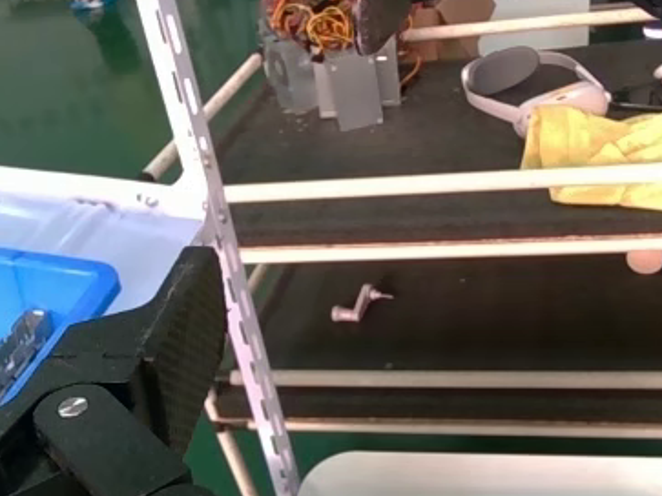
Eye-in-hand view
camera range to the spot at pixel (540, 183): 109.5 cm.
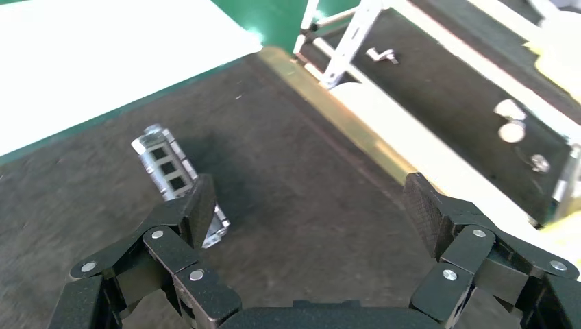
camera range to the spot at pixel (36, 112): 31.9 cm.
